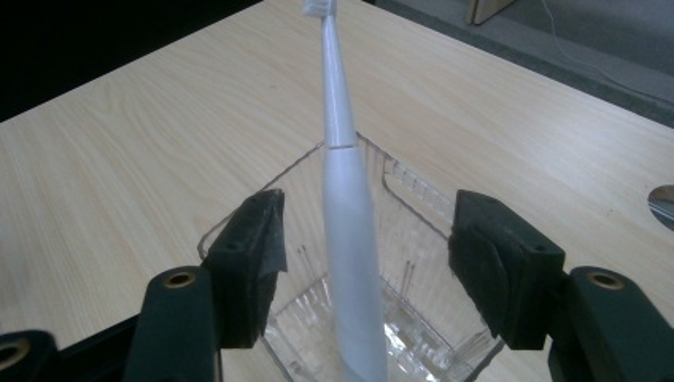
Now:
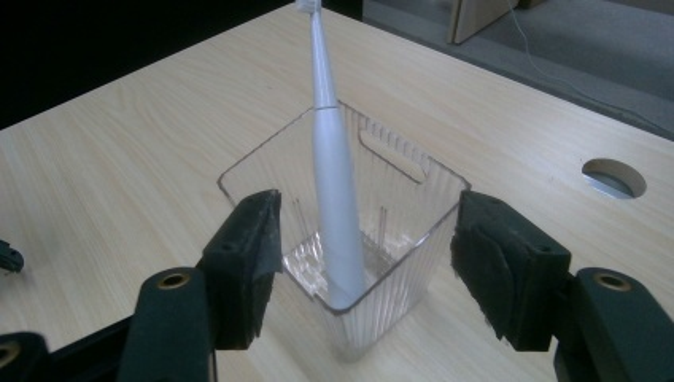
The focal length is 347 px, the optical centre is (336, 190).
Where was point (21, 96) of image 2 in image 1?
[0, 92]
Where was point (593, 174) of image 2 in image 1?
[657, 201]
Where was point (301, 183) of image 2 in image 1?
[308, 229]
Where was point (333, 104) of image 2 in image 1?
[350, 142]
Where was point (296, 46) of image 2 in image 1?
[304, 37]
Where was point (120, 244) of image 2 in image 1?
[99, 280]
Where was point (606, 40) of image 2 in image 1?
[641, 20]
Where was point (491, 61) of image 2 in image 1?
[513, 43]
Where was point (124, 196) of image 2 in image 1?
[107, 219]
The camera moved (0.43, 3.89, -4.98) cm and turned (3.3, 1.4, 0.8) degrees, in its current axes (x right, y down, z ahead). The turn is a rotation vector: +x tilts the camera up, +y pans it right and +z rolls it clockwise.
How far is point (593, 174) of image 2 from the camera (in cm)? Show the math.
In image 1: (657, 201)
Lens distortion: small
Without the rotation = (657, 201) rotated by (-3.3, -1.4, -0.8) degrees = (643, 216)
Parallax in x = 643 - 593 = 50 px
Pixels from centre = 643 - 336 = 307 px
Depth = (focal length × move right - pixels from centre × move ahead) / parallax = (347 × 0.43 - 307 × (-4.98)) / 50 = (149.21 - (-1528.86)) / 50 = 1678.07 / 50 = 33.6 cm
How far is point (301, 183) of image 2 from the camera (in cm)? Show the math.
In image 1: (308, 229)
Lens distortion: small
Without the rotation = (308, 229) rotated by (-3.3, -1.4, -0.8) degrees = (300, 250)
Parallax in y = 250 - 183 = 67 px
Pixels from centre = 250 - 190 = 60 px
Depth = (focal length × move down - pixels from centre × move ahead) / parallax = (347 × 3.89 - 60 × (-4.98)) / 67 = (1349.83 - (-298.8)) / 67 = 1648.63 / 67 = 24.6 cm
